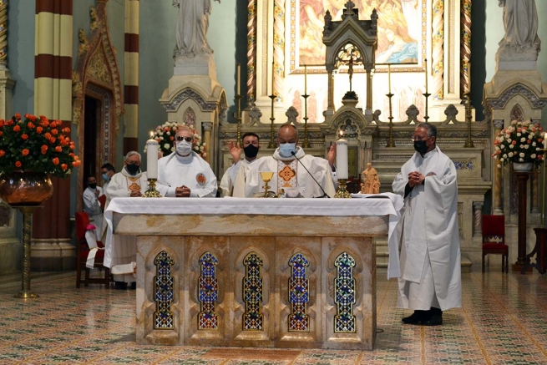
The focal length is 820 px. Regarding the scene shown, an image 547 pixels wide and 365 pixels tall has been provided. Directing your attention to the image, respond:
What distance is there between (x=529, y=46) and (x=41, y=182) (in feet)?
27.7

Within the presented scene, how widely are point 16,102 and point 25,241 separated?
3764mm

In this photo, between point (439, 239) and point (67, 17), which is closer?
point (439, 239)

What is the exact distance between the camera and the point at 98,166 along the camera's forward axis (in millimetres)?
14445

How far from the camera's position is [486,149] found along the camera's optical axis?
45.3ft

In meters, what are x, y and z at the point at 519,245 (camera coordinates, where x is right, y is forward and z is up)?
(3.84, 12.86, -0.98)

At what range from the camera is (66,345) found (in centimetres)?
625

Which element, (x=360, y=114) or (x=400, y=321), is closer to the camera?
(x=400, y=321)

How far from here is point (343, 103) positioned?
14.0 metres

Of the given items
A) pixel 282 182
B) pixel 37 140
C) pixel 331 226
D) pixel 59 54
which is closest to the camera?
pixel 331 226

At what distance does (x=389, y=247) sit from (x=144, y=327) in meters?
1.96

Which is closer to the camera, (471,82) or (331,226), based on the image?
(331,226)

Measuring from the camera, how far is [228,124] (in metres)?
14.6

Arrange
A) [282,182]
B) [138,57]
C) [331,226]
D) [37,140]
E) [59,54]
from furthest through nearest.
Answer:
[138,57] > [59,54] > [37,140] > [282,182] > [331,226]

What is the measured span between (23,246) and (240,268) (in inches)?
162

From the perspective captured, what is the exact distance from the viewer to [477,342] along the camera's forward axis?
6.49 metres

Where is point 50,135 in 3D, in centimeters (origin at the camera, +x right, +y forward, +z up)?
(-252, 930, 53)

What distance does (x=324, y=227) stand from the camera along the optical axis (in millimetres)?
6043

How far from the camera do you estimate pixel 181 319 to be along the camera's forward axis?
6254mm

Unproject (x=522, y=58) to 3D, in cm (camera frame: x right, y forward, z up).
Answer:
(414, 1367, 207)

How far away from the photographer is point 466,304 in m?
8.84

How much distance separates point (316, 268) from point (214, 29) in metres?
11.9

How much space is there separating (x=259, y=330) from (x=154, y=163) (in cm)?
158
